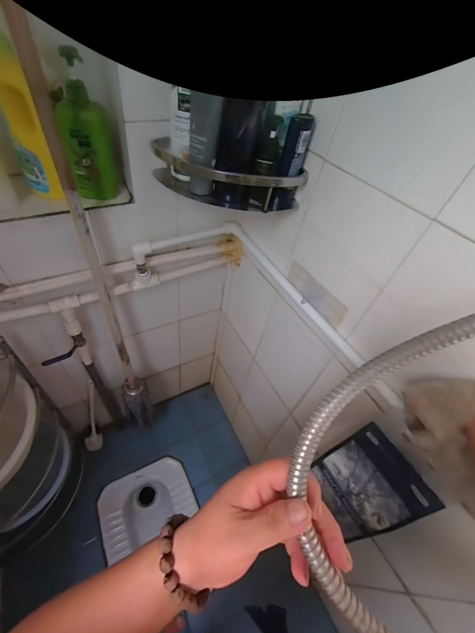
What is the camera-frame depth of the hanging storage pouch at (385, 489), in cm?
49.8
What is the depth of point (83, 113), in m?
0.50
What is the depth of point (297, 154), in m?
0.46
